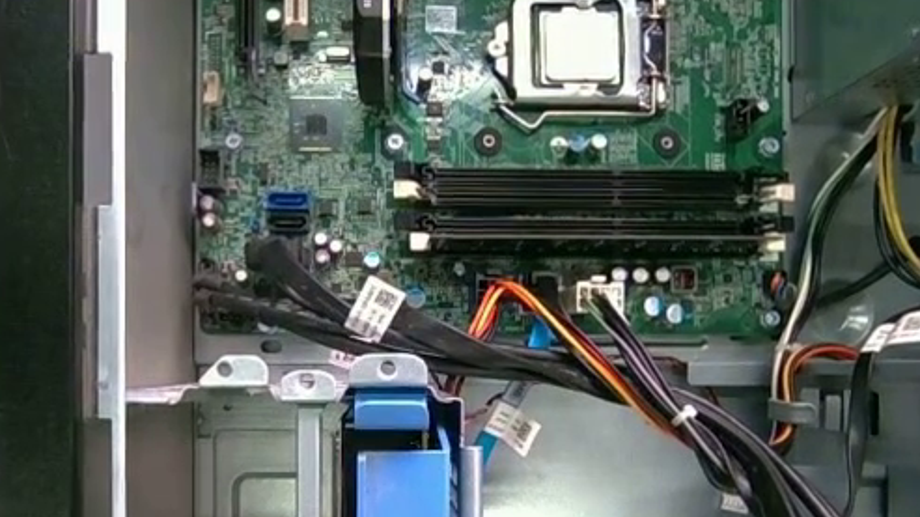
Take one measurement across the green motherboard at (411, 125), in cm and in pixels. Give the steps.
True span ≈ 24.4 cm
Edge pixels: (198, 125), (782, 125)
Span in the image = 782 - 198 = 584 px
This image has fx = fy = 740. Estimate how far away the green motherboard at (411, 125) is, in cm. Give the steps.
Distance from the camera = focal length · true span / span in the image = 740 · 24.4 / 584 = 30.9 cm
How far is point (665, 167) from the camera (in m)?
0.307
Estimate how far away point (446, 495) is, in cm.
16.7
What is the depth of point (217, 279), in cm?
27.1
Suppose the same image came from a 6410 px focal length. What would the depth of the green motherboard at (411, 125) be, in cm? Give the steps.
Distance from the camera = focal length · true span / span in the image = 6410 · 24.4 / 584 = 267.8 cm
